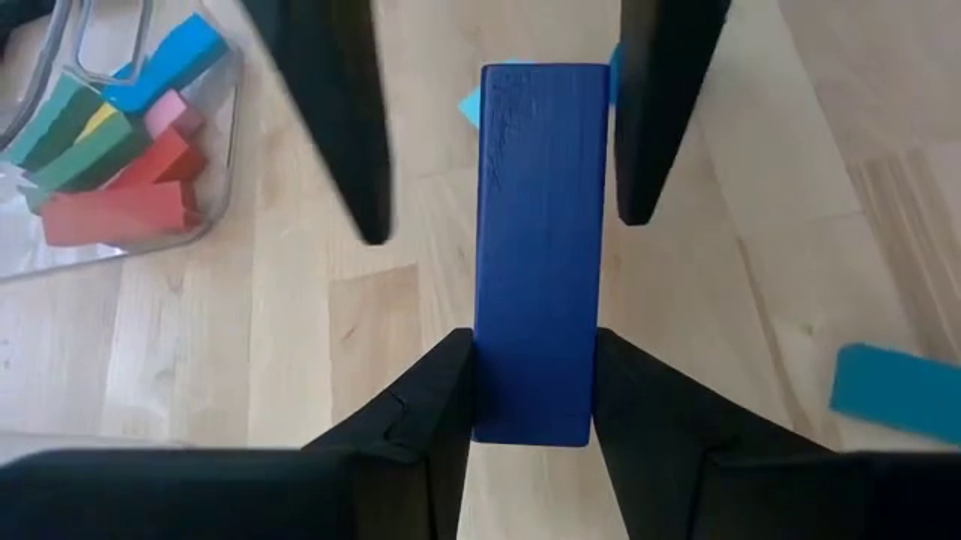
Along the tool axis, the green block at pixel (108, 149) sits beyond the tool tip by 18.6 centimetres.
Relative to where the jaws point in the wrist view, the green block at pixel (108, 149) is 2.9 centimetres up.
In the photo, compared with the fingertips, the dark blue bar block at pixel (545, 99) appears higher.
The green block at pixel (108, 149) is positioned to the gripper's left.
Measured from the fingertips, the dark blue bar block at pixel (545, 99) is 5.5 centimetres away.
